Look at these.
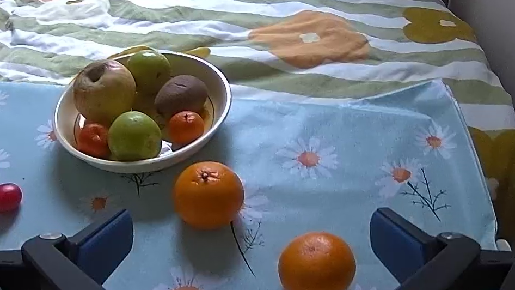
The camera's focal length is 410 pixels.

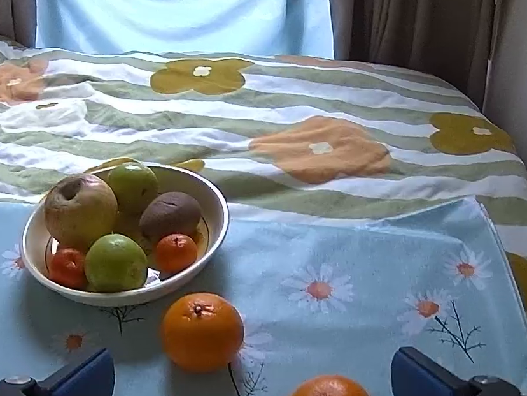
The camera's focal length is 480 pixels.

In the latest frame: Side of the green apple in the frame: left.
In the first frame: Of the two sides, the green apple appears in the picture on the left.
